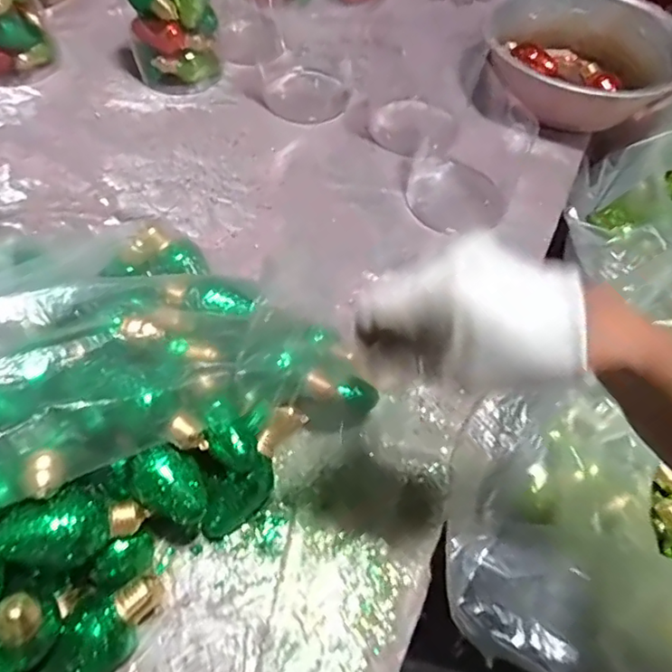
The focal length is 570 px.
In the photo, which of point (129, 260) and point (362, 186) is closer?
point (129, 260)

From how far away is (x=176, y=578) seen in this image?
1.557 feet

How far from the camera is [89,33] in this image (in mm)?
883

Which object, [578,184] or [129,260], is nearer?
[129,260]

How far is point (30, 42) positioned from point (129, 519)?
0.710 metres

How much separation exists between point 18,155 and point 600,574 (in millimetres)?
808

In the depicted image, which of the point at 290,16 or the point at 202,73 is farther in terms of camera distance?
the point at 290,16

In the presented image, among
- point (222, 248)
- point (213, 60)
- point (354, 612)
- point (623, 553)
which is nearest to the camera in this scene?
point (354, 612)

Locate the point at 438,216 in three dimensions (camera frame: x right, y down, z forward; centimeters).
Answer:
(12.5, -15.0, 69.4)

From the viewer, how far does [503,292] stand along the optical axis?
0.897 ft

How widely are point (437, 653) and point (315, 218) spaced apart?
47.1cm

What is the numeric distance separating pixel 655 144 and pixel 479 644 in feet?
2.352

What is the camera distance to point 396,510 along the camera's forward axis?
51.4 centimetres

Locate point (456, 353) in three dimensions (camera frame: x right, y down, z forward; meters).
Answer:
(0.056, 0.007, 0.268)

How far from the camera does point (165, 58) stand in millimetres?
758

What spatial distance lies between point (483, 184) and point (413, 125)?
0.464 ft

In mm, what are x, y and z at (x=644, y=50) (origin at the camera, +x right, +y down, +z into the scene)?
(451, -421, 810)

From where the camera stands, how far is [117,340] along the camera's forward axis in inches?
16.63

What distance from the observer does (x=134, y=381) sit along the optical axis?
1.389 feet

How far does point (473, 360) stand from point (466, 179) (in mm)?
498

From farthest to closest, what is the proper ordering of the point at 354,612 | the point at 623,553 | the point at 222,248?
the point at 222,248
the point at 623,553
the point at 354,612

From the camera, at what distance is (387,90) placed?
2.660 feet

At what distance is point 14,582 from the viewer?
411mm
